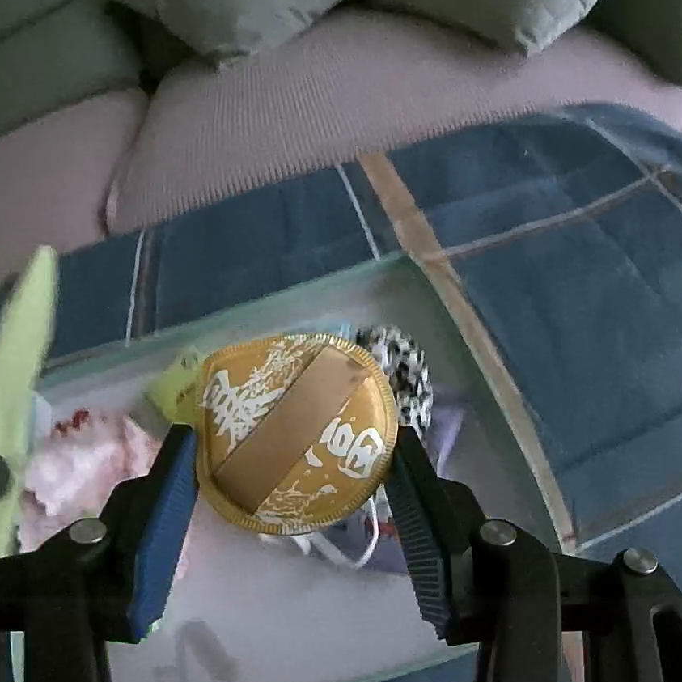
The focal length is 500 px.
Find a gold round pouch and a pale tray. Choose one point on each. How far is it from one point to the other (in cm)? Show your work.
Gold round pouch: at (295, 437), depth ~ 10.8 cm
Pale tray: at (358, 651), depth ~ 19.2 cm
Gap across the image ~ 13.7 cm
Depth gap = 19.2 - 10.8 = 8.4 cm
Total distance = sqrt(gap across the image**2 + depth gap**2) = sqrt(13.7**2 + 8.4**2) = 16.1 cm
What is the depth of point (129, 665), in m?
0.209
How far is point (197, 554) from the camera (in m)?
0.246
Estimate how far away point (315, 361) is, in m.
0.115
